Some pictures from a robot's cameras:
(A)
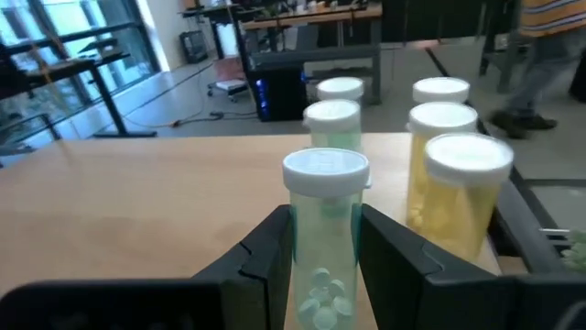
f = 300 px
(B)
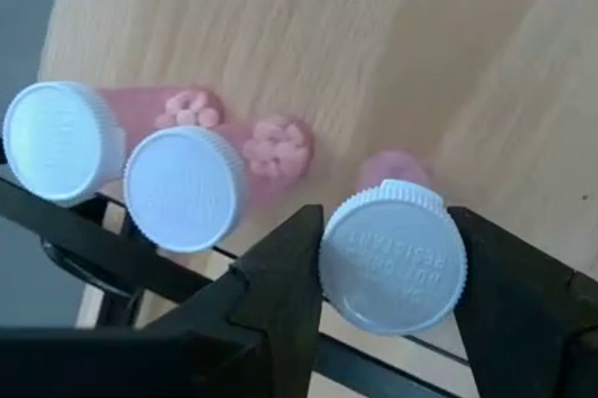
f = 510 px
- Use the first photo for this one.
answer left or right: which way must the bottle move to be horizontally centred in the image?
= left
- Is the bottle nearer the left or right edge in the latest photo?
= left
